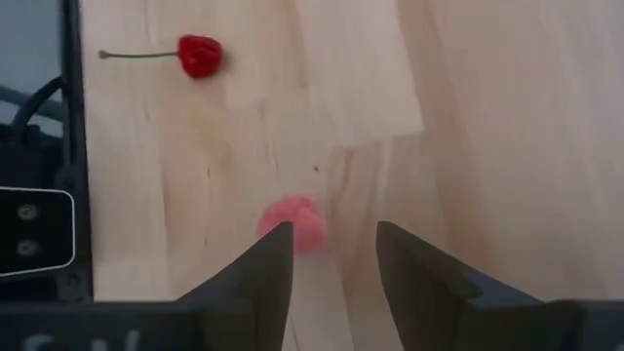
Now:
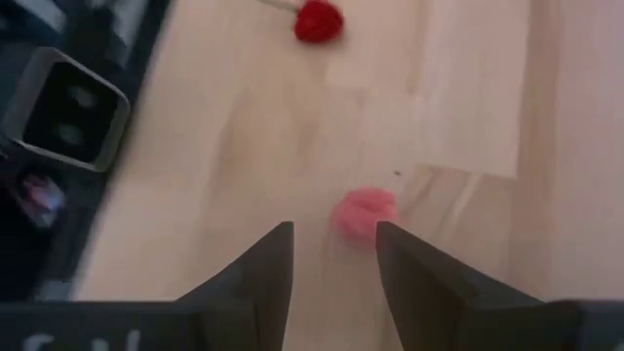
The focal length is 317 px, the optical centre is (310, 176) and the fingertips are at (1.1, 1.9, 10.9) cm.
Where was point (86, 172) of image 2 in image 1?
[65, 269]
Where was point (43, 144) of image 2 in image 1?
[17, 268]
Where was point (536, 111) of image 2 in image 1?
[424, 53]
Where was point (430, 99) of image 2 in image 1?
[322, 86]
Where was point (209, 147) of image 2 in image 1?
[154, 204]
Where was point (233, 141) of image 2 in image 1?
[171, 190]
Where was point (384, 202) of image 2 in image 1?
[297, 207]
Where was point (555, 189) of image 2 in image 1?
[466, 124]
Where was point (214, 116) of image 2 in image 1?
[148, 175]
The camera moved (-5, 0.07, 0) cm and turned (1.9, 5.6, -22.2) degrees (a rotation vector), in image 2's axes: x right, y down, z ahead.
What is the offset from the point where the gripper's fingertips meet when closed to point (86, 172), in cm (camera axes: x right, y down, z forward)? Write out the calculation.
Match in image 1: (65, 269)
Lens distortion: small
With the camera's turn undone = (65, 269) rotated by (-1.9, -5.6, 22.2) degrees = (-11, 173)
Parallax in x = -11 - 86 = -97 px
Pixels from centre = -11 - 310 = -321 px
Depth = (focal length * move right - pixels from centre * move ahead) / parallax = (317 * (-5) - (-321) * 0) / (-97) = (-1585 - 0) / (-97) = -1585 / (-97) = 16.3 cm
Right of the camera ~ -11.7 cm
Down from the camera ~ -0.2 cm
Offset = (right, down, depth) - fingertips = (-11.7, -0.2, 16.3) - (1.1, 1.9, 10.9) = (-12.8, -2.1, 5.4) cm
Would closing now pinch that exact spot? no
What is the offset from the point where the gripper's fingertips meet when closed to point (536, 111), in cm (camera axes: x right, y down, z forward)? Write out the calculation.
Match in image 1: (424, 53)
Lens distortion: small
With the camera's turn undone = (424, 53) rotated by (-1.9, -5.6, 22.2) degrees = (424, 113)
Parallax in x = 424 - 536 = -112 px
Pixels from centre = 424 - 310 = 114 px
Depth = (focal length * move right - pixels from centre * move ahead) / parallax = (317 * (-5) - 114 * 0) / (-112) = (-1585 - 0) / (-112) = -1585 / (-112) = 14.2 cm
Right of the camera = (x - centre x) * depth / focal length = (536 - 310) * 14.2 / 317 = 10.1 cm
Down from the camera = (y - centre y) * depth / focal length = (111 - 176) * 14.2 / 317 = -2.9 cm
Offset = (right, down, depth) - fingertips = (10.1, -2.9, 14.2) - (1.1, 1.9, 10.9) = (9.0, -4.8, 3.3) cm
Would closing now pinch that exact spot? no
